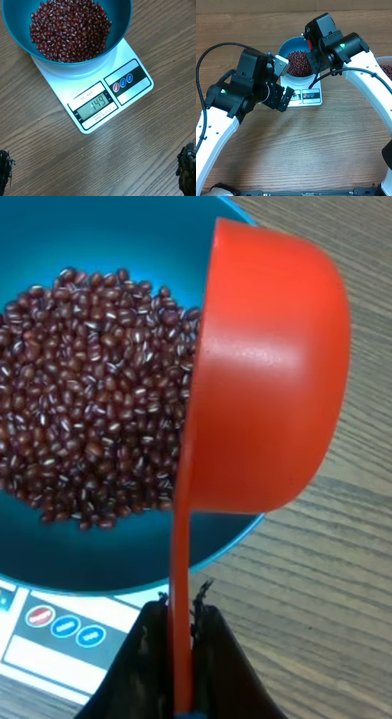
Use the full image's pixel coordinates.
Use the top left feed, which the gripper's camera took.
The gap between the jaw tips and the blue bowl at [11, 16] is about 22 cm.
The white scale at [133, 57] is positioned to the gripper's right.
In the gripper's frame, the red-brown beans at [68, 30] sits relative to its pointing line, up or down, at 5 cm up.
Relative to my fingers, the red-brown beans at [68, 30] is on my left.
